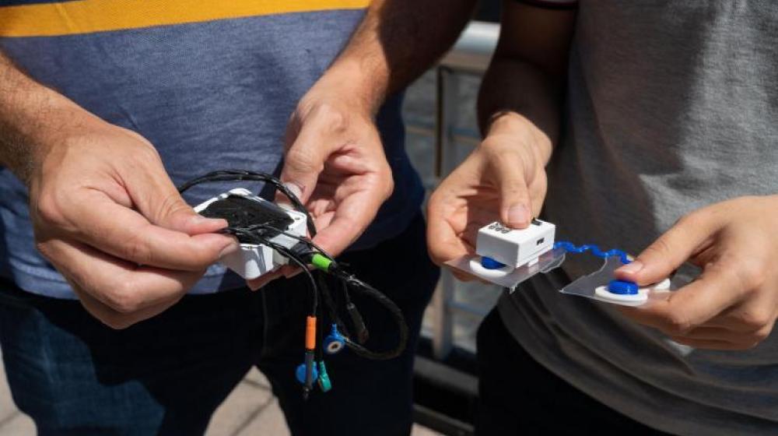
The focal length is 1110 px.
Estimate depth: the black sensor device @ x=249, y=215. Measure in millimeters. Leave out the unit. 795
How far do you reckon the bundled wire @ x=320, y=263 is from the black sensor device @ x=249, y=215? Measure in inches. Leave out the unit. 3.0
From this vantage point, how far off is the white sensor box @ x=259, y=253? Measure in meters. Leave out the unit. 0.762
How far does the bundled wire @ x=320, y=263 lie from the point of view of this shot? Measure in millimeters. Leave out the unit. 752
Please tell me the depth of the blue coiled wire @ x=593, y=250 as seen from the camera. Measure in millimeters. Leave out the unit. 794
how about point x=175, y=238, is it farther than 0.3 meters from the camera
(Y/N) Y.
